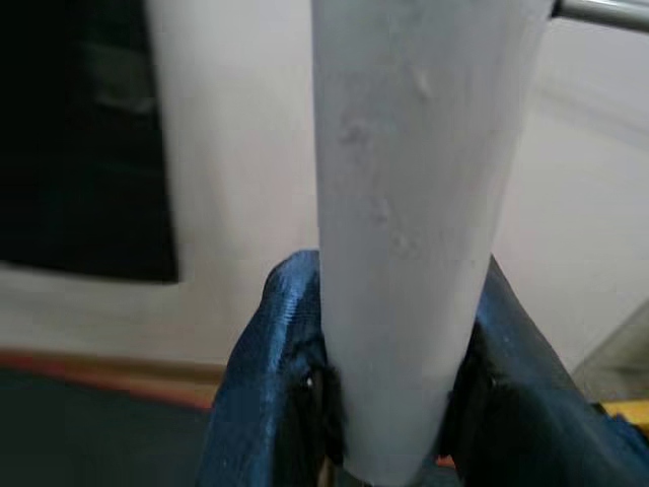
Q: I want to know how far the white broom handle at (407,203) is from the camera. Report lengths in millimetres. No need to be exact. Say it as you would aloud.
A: Fifty-six millimetres
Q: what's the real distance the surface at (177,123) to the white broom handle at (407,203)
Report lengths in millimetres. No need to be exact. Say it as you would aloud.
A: Four hundred forty millimetres
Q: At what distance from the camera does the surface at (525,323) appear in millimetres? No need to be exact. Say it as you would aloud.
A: Sixty-six millimetres
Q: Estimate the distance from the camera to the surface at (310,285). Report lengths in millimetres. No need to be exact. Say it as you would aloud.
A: Seventy-two millimetres
